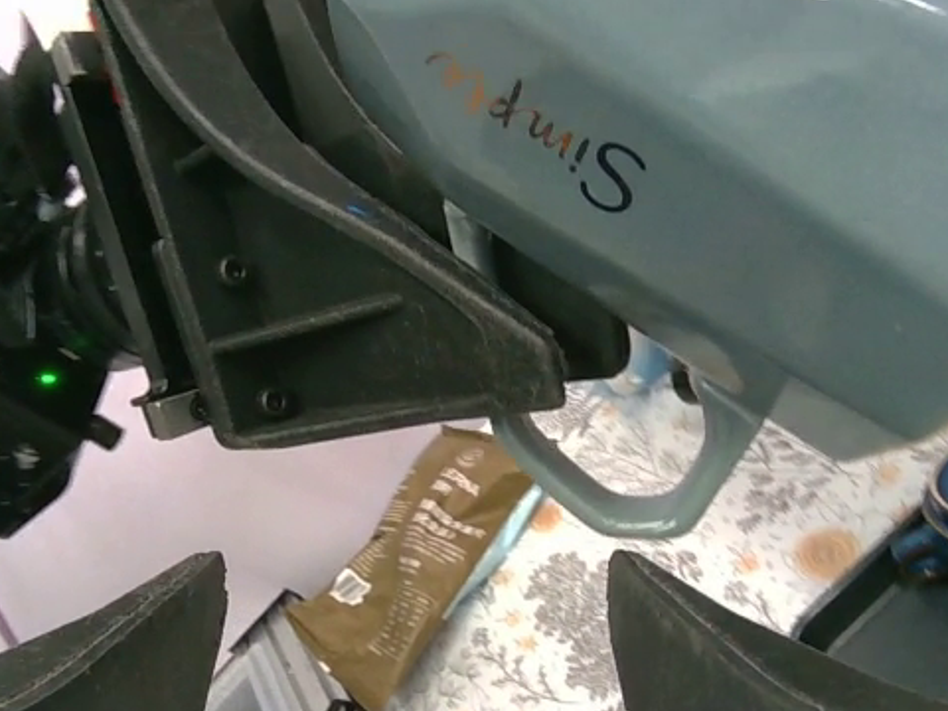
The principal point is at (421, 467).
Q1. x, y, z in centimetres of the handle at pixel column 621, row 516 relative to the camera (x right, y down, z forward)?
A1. (3.8, 0.9, 14.7)

